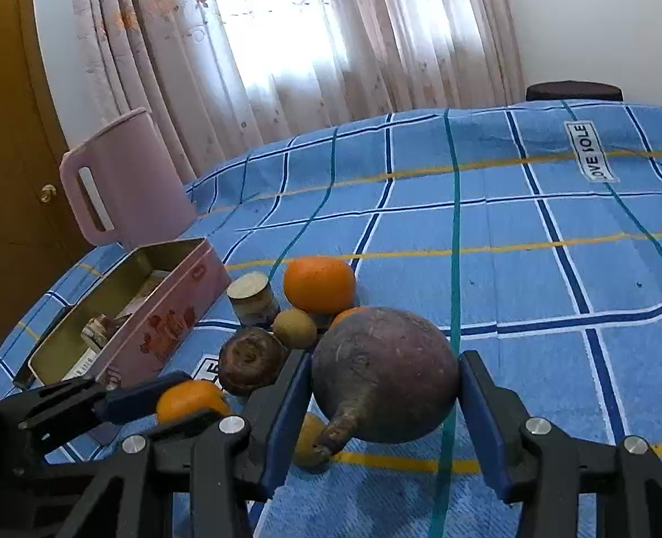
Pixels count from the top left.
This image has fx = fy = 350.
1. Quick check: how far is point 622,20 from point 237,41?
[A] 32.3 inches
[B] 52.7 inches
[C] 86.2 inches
[C]
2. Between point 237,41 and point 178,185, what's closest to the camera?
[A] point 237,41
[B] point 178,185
[B]
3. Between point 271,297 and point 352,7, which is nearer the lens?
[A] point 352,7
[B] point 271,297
[B]
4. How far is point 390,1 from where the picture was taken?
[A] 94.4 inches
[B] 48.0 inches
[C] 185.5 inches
[B]
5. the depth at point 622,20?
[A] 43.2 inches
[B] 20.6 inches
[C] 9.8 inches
[A]
